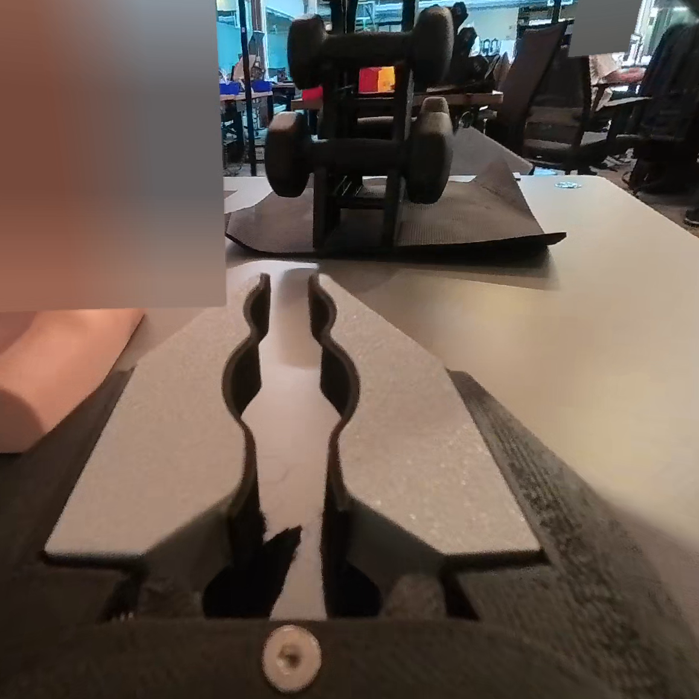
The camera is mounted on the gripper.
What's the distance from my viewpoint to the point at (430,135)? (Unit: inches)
17.1 inches or so.

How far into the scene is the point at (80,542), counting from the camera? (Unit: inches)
2.5 inches or so.

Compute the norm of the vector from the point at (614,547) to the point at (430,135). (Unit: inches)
They're about 16.7 inches apart.

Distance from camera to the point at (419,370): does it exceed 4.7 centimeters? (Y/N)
Y

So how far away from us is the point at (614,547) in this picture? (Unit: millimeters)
That's 71 millimeters.

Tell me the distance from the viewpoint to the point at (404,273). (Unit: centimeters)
45.0 centimeters or so.

